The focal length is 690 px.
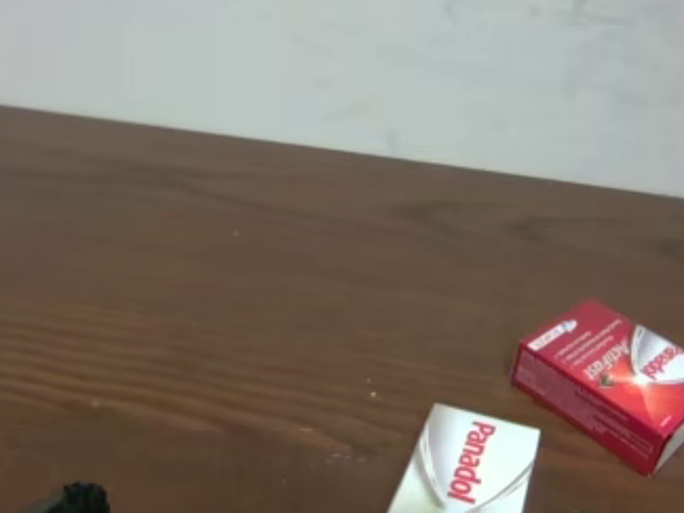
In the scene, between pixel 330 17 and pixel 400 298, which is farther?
pixel 330 17

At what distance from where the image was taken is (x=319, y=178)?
0.573m

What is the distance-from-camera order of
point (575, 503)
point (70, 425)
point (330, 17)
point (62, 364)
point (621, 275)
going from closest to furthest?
point (575, 503), point (70, 425), point (62, 364), point (621, 275), point (330, 17)

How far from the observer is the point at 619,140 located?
565mm

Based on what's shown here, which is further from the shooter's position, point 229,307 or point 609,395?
point 229,307

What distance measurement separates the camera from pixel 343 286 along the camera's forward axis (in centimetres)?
43.9

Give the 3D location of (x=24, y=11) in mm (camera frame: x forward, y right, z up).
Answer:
(613, -264, 206)

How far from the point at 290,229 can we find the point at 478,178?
7.35 inches

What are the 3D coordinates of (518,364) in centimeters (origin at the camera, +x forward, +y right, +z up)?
(35.5, 9.4, -5.7)

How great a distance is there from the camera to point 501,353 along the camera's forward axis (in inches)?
15.20

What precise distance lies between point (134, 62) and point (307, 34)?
0.156 metres

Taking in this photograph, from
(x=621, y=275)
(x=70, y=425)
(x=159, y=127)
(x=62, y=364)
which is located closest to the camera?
(x=70, y=425)

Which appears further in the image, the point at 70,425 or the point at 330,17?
the point at 330,17

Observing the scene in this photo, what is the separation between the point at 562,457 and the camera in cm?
32.1

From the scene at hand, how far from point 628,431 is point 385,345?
14.0cm

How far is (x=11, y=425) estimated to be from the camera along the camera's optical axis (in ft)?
1.088

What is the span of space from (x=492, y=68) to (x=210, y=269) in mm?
284

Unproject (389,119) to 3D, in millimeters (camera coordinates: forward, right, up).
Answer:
(597, 43, 119)

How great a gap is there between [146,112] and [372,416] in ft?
1.343

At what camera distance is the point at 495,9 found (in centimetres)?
53.3

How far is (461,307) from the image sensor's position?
424mm

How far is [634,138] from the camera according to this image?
562mm

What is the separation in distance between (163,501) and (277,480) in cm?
4.8
